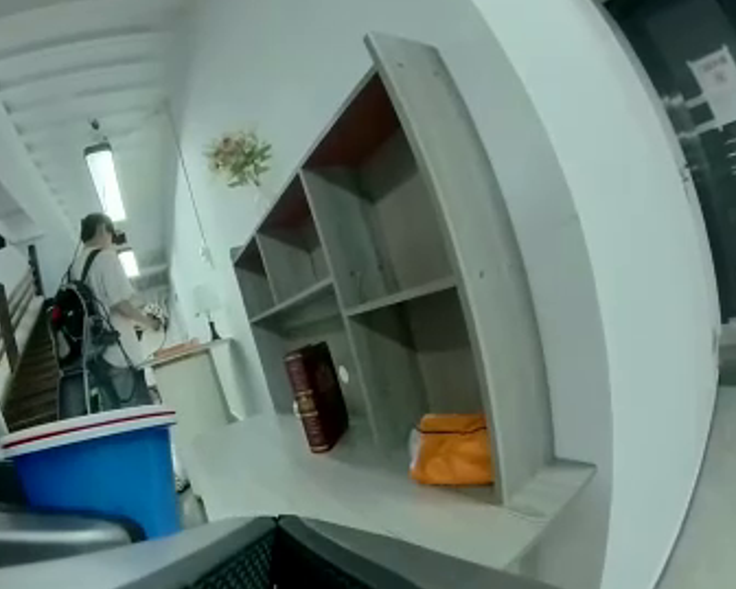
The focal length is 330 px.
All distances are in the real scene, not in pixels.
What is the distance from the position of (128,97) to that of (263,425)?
8.113ft

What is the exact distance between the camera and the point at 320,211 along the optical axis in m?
0.60

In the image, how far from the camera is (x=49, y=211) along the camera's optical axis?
2185mm

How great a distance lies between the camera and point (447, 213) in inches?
15.18

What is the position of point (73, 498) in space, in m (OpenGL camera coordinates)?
(-0.097, -0.066, -0.068)

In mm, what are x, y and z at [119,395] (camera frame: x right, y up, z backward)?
(-1192, -456, -1252)

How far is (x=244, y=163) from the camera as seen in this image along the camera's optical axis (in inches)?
34.17

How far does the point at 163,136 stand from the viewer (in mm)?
2344

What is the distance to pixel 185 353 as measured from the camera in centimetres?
147.0

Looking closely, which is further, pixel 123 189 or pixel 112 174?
pixel 123 189

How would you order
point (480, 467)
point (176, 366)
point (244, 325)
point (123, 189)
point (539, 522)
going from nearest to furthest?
point (539, 522), point (480, 467), point (176, 366), point (244, 325), point (123, 189)

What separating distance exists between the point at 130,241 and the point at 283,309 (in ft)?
11.88

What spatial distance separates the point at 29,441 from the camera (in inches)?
2.53

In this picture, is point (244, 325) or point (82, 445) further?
point (244, 325)

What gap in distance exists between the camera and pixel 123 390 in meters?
1.26

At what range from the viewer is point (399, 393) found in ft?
2.03

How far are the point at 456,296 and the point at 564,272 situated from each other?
0.598ft

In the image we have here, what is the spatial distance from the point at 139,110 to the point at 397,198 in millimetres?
2525

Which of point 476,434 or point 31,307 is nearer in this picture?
point 476,434

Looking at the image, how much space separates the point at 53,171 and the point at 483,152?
329.0cm

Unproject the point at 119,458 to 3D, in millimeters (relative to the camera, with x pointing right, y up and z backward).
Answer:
(-84, -54, -82)

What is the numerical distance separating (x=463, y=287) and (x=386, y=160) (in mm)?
345

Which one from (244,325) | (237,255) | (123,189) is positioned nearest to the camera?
(237,255)
